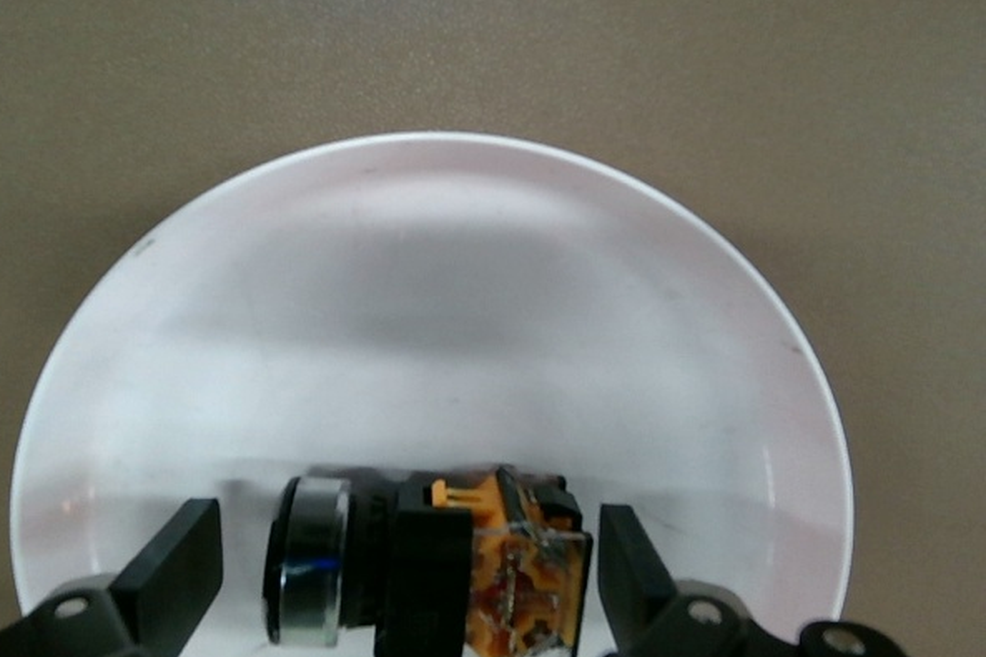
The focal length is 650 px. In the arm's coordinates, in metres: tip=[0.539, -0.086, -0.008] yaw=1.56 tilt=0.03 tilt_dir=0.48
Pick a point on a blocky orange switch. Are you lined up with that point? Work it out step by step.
Blocky orange switch: at (429, 584)
Going straight down, the gripper lands at: (415, 519)
Gap right in the picture: about 0.004 m
Gap up in the picture: about 0.002 m
Picture right, in the arm's axes = (cos(yaw), sin(yaw)) = (cos(1.56), sin(1.56)) = (0.011, 1.000)
Picture up, in the arm's axes = (-sin(yaw), cos(yaw)) = (-1.000, 0.011)
Move = gap right * picture right + gap up * picture up = 0.004 * (0.011, 1.000) + 0.002 * (-1.000, 0.011) = (-0.002, 0.004) m
Target = tip + move = (0.539, -0.086) + (-0.002, 0.004) = (0.537, -0.082) m
Distance to move = sqrt((-0.002)^2 + 0.004^2) = 0.004 m
Lined up (within 0.02 m)? 0.004 < 0.02, so yes
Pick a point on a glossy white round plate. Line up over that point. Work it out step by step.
Glossy white round plate: at (423, 298)
Going straight down, the gripper lands at: (415, 519)
Gap right in the picture: about 0.003 m
Gap up in the picture: about 0.058 m
Picture right, in the arm's axes = (cos(yaw), sin(yaw)) = (cos(1.56), sin(1.56)) = (0.011, 1.000)
Picture up, in the arm's axes = (-sin(yaw), cos(yaw)) = (-1.000, 0.011)
Move = gap right * picture right + gap up * picture up = 0.003 * (0.011, 1.000) + 0.058 * (-1.000, 0.011) = (-0.058, 0.004) m
Target = tip + move = (0.539, -0.086) + (-0.058, 0.004) = (0.481, -0.082) m
Distance to move = sqrt((-0.058)^2 + 0.004^2) = 0.058 m
Lined up to begin with (within 0.02 m)? 0.058 >= 0.02, so no
